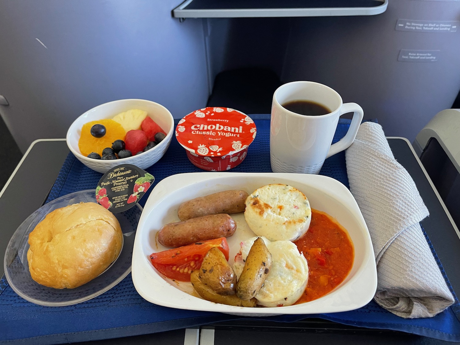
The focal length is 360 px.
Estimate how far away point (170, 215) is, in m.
0.369
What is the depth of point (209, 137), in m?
0.425
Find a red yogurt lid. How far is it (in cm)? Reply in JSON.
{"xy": [215, 131], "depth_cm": 43.2}
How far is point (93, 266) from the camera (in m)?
0.321
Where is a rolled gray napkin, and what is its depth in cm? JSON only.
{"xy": [395, 228], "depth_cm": 33.3}
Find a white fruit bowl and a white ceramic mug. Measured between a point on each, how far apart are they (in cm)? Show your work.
White fruit bowl: at (110, 113), depth: about 47.2 cm
White ceramic mug: at (308, 130), depth: about 36.4 cm
Gap in the image plane: about 23.6 cm
Depth gap = 47.2 - 36.4 = 10.8 cm
Distance = sqrt(gap in the image plane^2 + depth gap^2) = sqrt(23.6^2 + 10.8^2) = 26.0 cm
